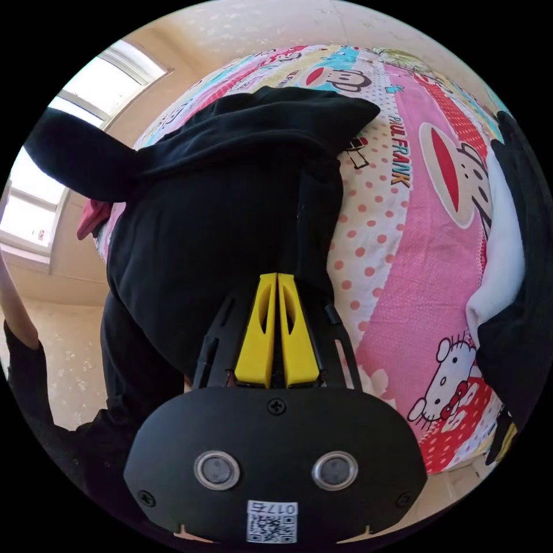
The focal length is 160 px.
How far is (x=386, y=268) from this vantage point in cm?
13.1

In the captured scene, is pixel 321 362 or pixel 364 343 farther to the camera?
pixel 364 343

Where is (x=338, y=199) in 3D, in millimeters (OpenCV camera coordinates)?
(62, -84, 147)

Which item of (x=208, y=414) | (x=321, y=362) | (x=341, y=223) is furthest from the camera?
(x=341, y=223)

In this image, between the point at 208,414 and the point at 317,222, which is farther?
the point at 317,222

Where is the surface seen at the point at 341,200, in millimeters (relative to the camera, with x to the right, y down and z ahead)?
(68, -86, 153)

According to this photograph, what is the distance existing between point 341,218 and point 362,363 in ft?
0.47

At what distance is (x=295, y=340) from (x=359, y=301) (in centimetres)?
9.0

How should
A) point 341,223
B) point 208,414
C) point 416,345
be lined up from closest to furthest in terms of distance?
point 208,414 → point 416,345 → point 341,223

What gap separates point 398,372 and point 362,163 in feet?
0.78

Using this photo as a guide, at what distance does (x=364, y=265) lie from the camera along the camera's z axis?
139 mm

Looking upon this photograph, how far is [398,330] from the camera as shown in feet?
0.38

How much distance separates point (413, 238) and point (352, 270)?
7.6 centimetres

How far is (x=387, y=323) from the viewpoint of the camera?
122 mm

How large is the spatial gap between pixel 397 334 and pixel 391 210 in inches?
4.94

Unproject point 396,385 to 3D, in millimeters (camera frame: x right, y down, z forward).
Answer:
(108, 94, 106)

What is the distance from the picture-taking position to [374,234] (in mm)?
140

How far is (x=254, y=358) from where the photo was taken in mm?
66

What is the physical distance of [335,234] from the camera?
15.5cm

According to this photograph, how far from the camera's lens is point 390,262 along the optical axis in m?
0.13

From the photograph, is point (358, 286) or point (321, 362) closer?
point (321, 362)

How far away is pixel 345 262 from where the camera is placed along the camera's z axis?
0.15m

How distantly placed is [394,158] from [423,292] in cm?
18.1
